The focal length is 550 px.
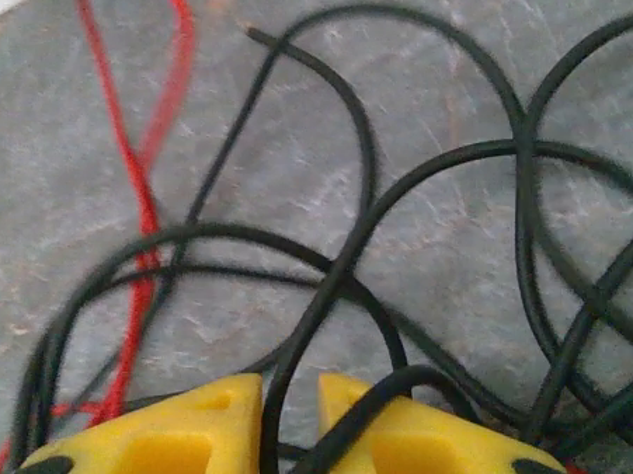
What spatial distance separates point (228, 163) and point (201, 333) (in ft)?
0.165

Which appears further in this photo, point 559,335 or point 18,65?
point 18,65

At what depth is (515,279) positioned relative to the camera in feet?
0.377

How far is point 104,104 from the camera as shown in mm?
203

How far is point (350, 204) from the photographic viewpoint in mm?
139

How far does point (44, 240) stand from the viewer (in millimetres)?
210

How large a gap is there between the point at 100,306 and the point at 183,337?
4.1 cm

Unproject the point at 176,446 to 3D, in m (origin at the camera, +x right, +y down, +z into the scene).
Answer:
(-0.018, 0.027, 0.073)

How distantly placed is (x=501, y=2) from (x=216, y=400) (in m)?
0.106

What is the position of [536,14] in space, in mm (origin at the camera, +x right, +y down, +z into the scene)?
(49, -49, 120)

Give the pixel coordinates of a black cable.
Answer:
(320, 312)

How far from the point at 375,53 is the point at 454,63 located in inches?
0.87

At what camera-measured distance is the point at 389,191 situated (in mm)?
127

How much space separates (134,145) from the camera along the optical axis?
18.9cm

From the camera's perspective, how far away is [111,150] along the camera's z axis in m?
0.196

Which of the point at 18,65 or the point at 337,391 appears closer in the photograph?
the point at 337,391

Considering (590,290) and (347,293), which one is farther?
(347,293)

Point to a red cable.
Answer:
(138, 185)

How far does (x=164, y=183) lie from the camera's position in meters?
0.177
